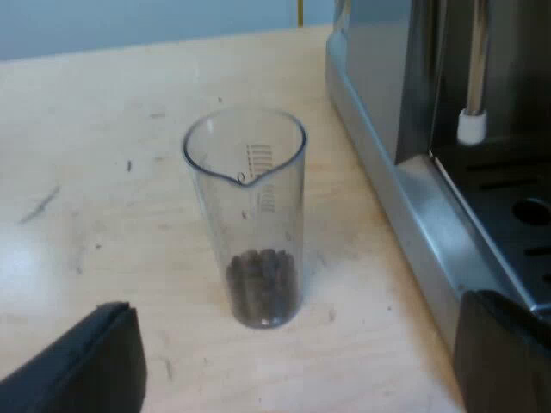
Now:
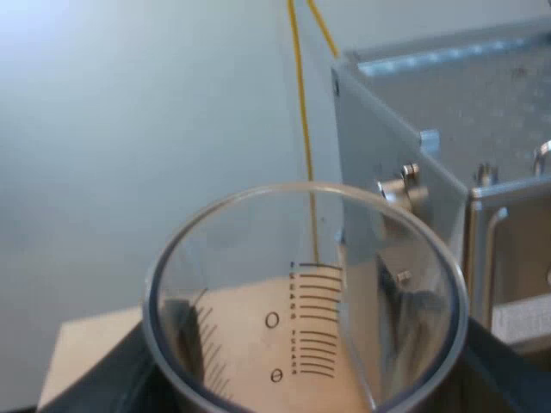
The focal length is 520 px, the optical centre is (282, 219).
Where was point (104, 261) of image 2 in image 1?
[40, 48]
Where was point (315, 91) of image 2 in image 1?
out of view
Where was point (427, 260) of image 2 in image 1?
moved
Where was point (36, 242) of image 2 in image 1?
out of view
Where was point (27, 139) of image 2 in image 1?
out of view
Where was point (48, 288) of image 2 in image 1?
out of view
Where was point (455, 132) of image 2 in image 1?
out of view
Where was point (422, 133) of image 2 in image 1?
out of view
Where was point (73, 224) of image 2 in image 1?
out of view
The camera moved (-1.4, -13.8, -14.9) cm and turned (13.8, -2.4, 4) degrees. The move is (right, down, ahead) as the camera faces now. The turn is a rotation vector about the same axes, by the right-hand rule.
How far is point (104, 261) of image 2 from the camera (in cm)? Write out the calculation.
In image 1: (40, 48)
Lens distortion: small
Corrected for the turn = (40, 48) rotated by (-13.8, 2.4, -4) degrees = (69, 196)
Shift in y = 196 − 261 = -65 px
Pixels from centre = 196 − 219 = -23 px
Depth = (focal length × move down − pixels from centre × move ahead) / shift = (520 × (-13.8) − (-23) × (-14.9)) / (-65) = (-7176 − 342.7) / (-65) = -7518.7 / (-65) = 115.7 cm
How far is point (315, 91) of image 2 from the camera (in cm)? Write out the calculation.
In image 1: out of view, so can't triangulate
Estimated depth ≈ 106.6 cm
